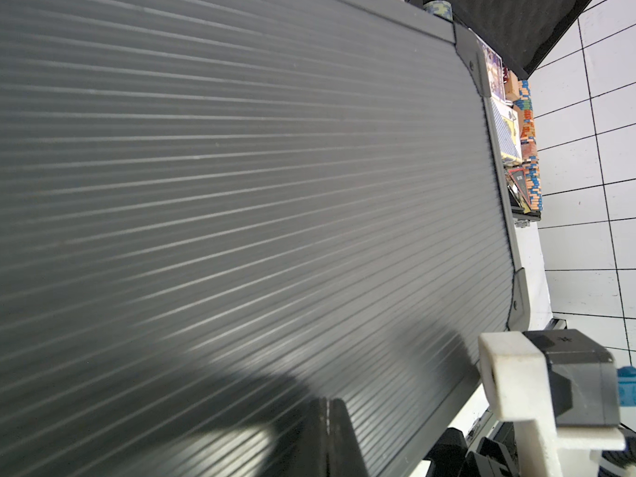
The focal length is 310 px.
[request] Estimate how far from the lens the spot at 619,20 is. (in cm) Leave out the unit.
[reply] 52.7
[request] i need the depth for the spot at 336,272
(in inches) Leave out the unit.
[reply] 4.1
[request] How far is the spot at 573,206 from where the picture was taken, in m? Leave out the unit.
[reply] 0.606
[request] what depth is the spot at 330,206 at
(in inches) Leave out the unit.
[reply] 4.1
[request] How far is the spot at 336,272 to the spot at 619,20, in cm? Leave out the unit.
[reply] 74.8
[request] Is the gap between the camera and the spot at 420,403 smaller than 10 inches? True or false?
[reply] True
